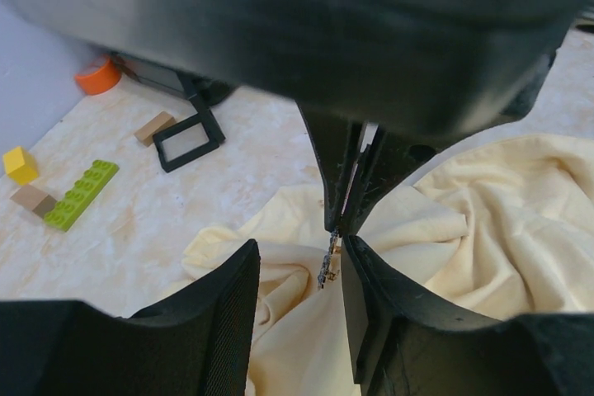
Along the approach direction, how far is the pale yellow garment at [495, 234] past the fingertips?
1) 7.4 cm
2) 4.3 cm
1
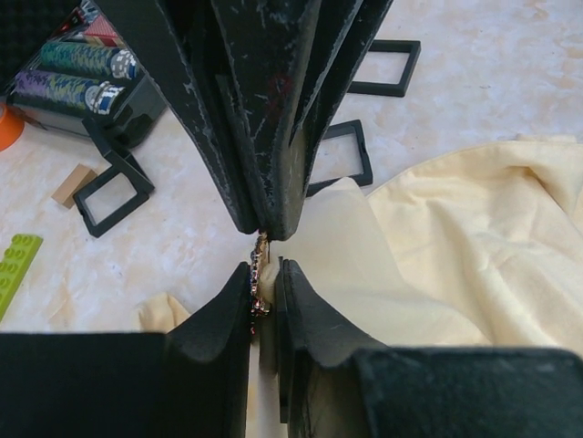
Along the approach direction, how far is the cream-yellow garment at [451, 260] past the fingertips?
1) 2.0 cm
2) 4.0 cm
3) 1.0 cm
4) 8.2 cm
4
